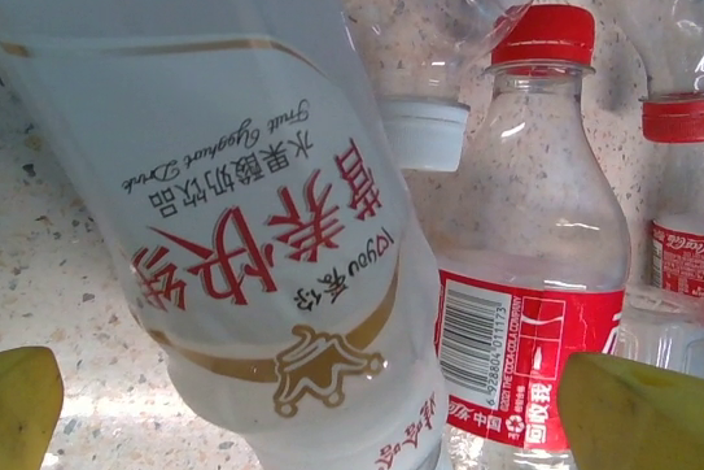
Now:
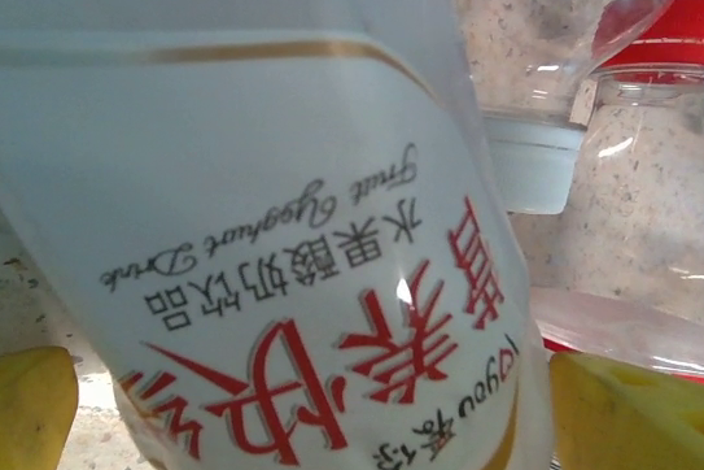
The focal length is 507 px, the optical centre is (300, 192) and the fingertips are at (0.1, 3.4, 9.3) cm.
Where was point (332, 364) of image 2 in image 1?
[264, 236]
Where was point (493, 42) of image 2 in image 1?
[414, 47]
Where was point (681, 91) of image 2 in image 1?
[552, 81]
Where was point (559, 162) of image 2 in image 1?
[448, 131]
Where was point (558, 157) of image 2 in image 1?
[446, 127]
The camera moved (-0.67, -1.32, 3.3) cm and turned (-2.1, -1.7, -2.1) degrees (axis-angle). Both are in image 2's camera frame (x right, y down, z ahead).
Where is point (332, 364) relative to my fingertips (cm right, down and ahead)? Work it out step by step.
In image 1: (264, 236)
Lens distortion: small
Corrected for the turn = (264, 236) rotated by (2.1, 1.7, 2.1) degrees = (278, 216)
Parallax in y = 216 - 364 = -148 px
Pixels from centre = 216 - 192 = 24 px
Depth = (focal length * move down - pixels from centre * move ahead) / parallax = (507 * (-1.32) - 24 * 3.3) / (-148) = (-669.24 - 79.2) / (-148) = -748.44 / (-148) = 5.1 cm
Right of the camera = (x - centre x) * depth / focal length = (332 - 300) * 5.1 / 507 = 0.3 cm
Down from the camera = (y - centre y) * depth / focal length = (364 - 192) * 5.1 / 507 = 1.7 cm
From the fingertips = (right, down, depth) - fingertips = (0.3, 1.7, 5.1) - (0.1, 3.4, 9.3) = (0.2, -1.7, -4.2) cm
Between the fingers? no
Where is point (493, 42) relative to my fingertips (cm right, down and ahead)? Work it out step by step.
In image 1: (414, 47)
Lens distortion: small
Corrected for the turn = (414, 47) rotated by (2.1, 1.7, 2.1) degrees = (437, 30)
Parallax in x = 437 - 493 = -56 px
Pixels from centre = 437 - 300 = 137 px
Depth = (focal length * move right - pixels from centre * move ahead) / parallax = (507 * (-0.67) - 137 * 3.3) / (-56) = (-339.69 - 452.1) / (-56) = -791.79 / (-56) = 14.1 cm
Right of the camera = (x - centre x) * depth / focal length = (493 - 300) * 14.1 / 507 = 5.4 cm
Down from the camera = (y - centre y) * depth / focal length = (42 - 192) * 14.1 / 507 = -4.2 cm
From the fingertips = (right, down, depth) - fingertips = (5.4, -4.2, 14.1) - (0.1, 3.4, 9.3) = (5.3, -7.6, 4.8) cm
Between the fingers? no
